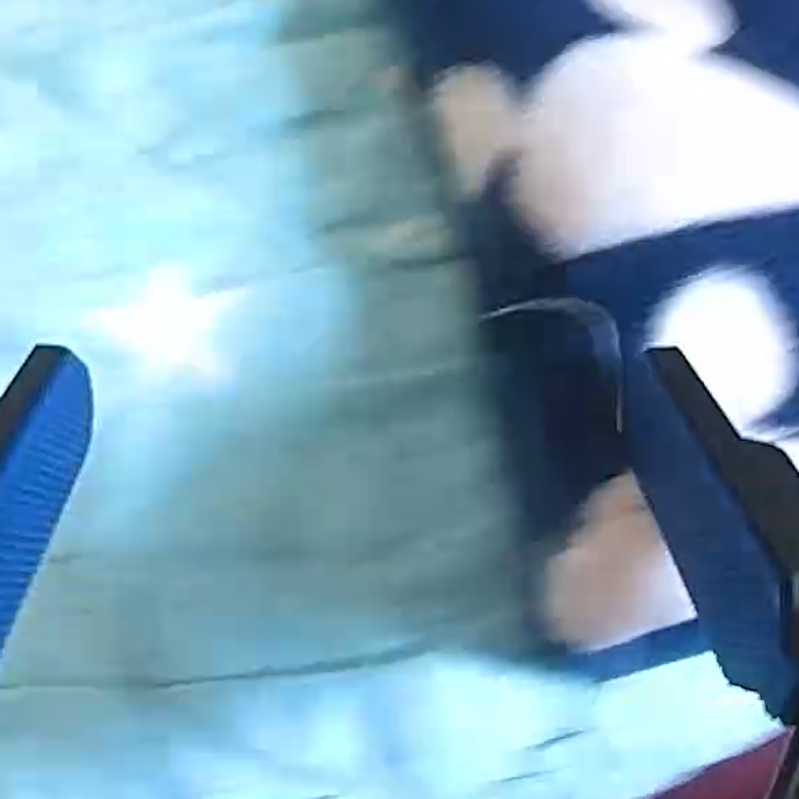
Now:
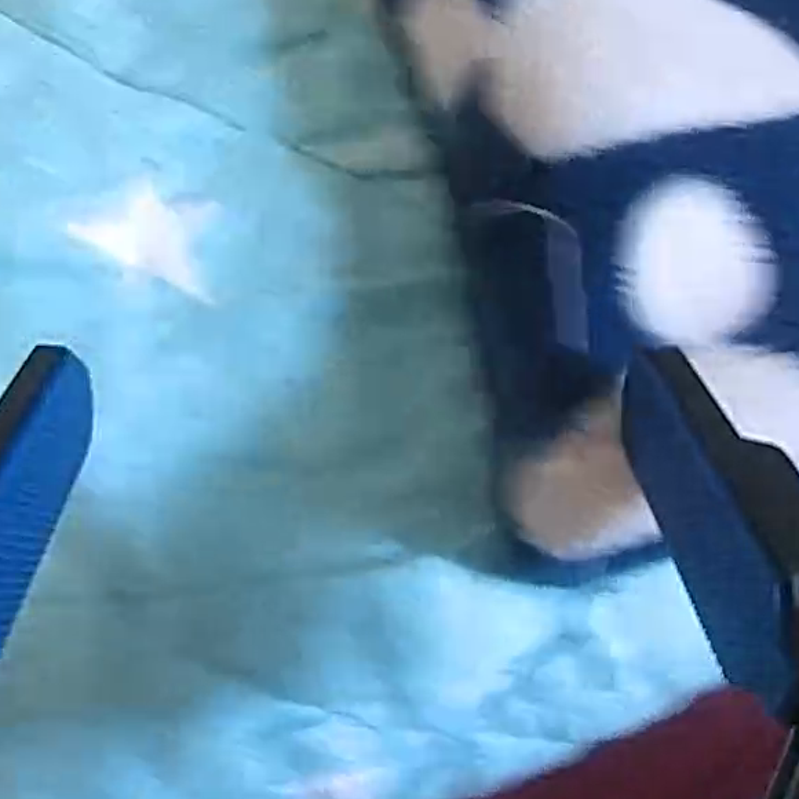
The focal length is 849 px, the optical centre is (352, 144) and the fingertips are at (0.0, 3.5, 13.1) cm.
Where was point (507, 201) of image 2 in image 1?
[538, 297]
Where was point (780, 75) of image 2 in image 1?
out of view
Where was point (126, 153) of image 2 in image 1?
[147, 236]
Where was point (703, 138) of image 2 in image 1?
[737, 227]
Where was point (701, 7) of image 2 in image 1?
[737, 86]
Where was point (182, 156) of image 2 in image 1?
[204, 240]
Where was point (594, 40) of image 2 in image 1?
[626, 126]
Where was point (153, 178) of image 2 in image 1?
[174, 263]
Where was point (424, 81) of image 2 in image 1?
[451, 164]
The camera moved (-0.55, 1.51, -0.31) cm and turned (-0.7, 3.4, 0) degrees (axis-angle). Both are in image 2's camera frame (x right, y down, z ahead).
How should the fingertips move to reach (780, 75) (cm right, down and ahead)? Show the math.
Same point in image 1: out of view, so can't triangulate
Estimated depth ≈ 14.8 cm
Right of the camera ≈ 8.2 cm
Down from the camera ≈ -1.3 cm
From the fingertips = (right, down, depth) − fingertips = (8.2, -1.3, 14.8) − (0.0, 3.5, 13.1) = (8.2, -4.8, 1.7) cm
Between the fingers? no
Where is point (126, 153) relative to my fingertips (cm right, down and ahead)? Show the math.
Same point in image 1: (147, 236)
Lens distortion: small
With the camera's turn undone = (147, 236) rotated by (0.7, -3.4, 0) degrees = (93, 227)
Disparity in y = 227 − 153 = 74 px
Pixels from centre = 227 − 144 = 83 px
Depth = (focal length × move down − pixels from centre × move ahead) ÷ disparity = (849 × 1.51 − 83 × (-0.31)) ÷ 74 = (1281.99 − (-25.73)) ÷ 74 = 1307.72 ÷ 74 = 17.7 cm
Right of the camera = (x − centre x) × depth ÷ focal length = (126 − 352) × 17.7 ÷ 849 = -4.7 cm
Down from the camera = (y − centre y) × depth ÷ focal length = (153 − 144) × 17.7 ÷ 849 = 0.2 cm
From the fingertips = (right, down, depth) − fingertips = (-4.7, 0.2, 17.7) − (0.0, 3.5, 13.1) = (-4.7, -3.3, 4.6) cm
Between the fingers? no
